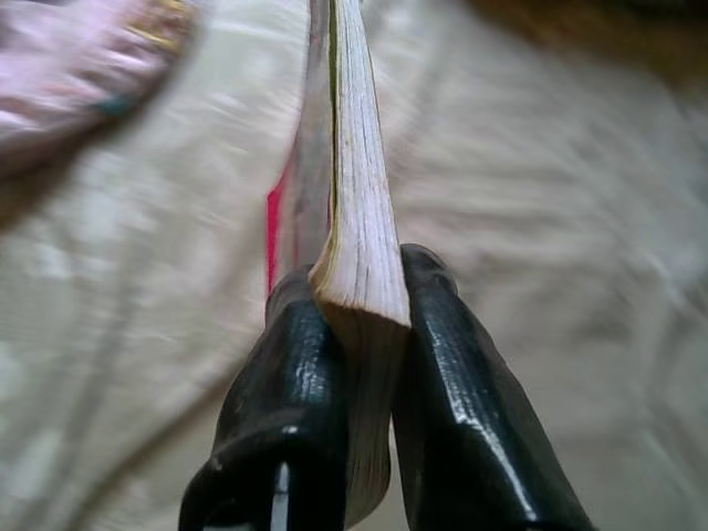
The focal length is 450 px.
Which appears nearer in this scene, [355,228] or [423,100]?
[355,228]

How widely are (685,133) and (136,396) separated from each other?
0.597 metres

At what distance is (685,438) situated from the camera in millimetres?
331

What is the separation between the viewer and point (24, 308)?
13.43 inches

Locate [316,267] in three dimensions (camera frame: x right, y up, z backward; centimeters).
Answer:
(-0.5, -0.1, -6.7)

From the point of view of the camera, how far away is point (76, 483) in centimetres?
28.8

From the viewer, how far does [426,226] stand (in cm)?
40.1

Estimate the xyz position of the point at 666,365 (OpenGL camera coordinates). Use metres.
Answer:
(0.259, -0.084, -0.356)

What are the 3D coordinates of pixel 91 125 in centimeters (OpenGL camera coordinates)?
(-23.4, 12.4, -40.2)

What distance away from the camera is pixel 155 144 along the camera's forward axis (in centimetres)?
41.9

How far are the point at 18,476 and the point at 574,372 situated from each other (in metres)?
0.399

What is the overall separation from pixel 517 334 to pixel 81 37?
50.3 centimetres

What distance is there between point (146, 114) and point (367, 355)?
449mm

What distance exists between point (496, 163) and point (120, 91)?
36.6cm

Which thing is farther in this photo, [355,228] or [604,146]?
[604,146]

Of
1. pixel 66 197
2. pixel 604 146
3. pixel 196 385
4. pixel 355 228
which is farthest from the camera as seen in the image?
pixel 604 146

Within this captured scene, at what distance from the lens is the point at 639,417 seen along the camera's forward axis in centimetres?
33.6

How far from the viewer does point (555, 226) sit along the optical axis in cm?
40.9

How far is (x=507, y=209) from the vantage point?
41.5 centimetres

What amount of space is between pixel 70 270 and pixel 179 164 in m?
0.130

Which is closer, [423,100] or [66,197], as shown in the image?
[66,197]

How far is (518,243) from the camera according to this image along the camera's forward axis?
398 millimetres

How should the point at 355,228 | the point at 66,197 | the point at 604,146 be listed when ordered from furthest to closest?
the point at 604,146
the point at 66,197
the point at 355,228
